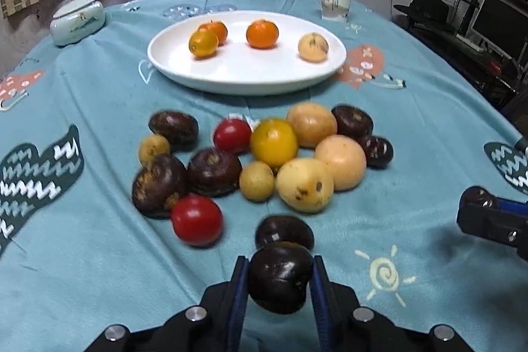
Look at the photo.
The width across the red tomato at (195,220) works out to 3.4 centimeters.
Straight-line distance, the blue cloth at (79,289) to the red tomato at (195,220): 10.0 centimeters.
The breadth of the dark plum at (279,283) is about 2.6 centimeters.
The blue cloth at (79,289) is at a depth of 13.9 centimeters.
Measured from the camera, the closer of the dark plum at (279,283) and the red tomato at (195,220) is the dark plum.
